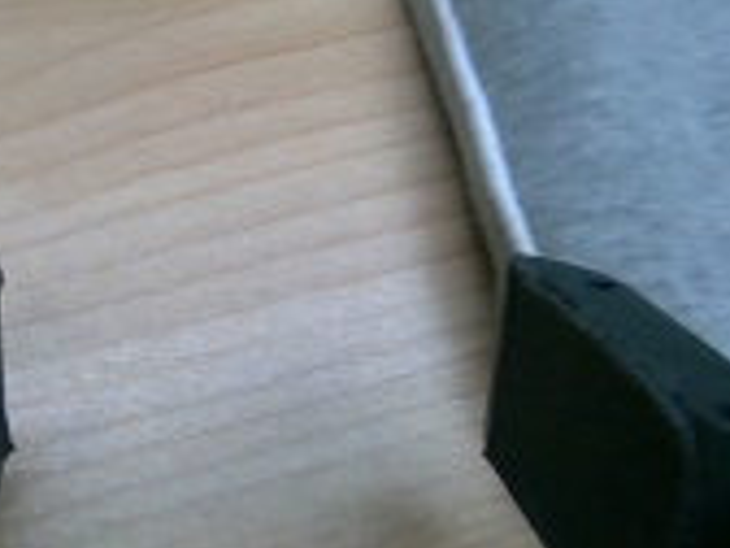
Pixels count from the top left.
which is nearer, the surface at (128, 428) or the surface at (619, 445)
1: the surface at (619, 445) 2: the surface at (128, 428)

1

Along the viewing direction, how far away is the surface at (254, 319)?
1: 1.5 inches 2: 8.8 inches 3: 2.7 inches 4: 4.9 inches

4

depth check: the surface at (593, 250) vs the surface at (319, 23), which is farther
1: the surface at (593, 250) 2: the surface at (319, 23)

2

